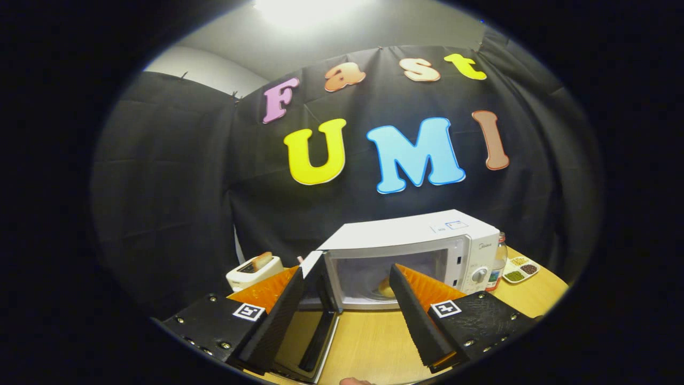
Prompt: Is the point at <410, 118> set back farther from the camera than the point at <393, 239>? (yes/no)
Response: Yes

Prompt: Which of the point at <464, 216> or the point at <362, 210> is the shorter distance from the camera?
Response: point at <464, 216>

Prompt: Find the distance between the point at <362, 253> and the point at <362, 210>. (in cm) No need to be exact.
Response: 37

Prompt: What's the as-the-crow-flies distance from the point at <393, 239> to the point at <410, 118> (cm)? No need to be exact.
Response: 56

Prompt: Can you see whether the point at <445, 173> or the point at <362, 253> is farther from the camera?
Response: point at <445, 173>

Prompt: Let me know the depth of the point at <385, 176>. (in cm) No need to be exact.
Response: 66

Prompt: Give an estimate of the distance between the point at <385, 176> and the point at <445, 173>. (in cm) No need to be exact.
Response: 24

